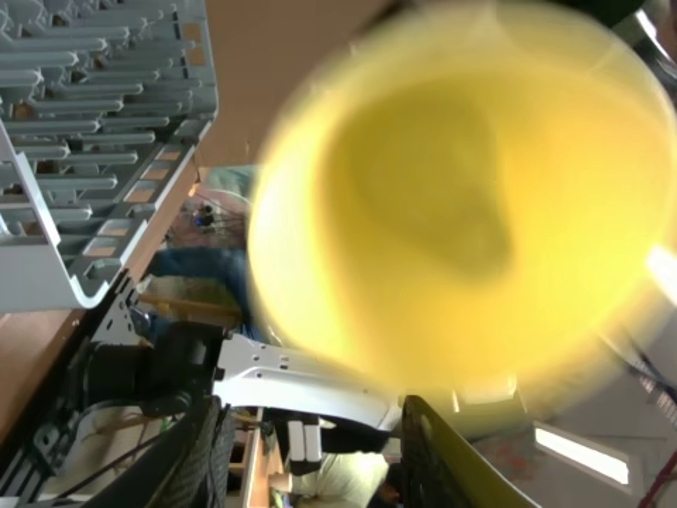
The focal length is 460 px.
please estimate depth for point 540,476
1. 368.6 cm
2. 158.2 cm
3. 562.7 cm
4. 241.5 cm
4
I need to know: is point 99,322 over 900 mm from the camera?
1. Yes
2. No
2
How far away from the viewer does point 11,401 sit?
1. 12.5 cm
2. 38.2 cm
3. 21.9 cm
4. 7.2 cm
2
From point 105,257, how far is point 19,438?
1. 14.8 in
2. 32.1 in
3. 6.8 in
3
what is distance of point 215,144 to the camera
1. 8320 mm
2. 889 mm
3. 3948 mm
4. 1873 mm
2
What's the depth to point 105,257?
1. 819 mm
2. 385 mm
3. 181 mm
2
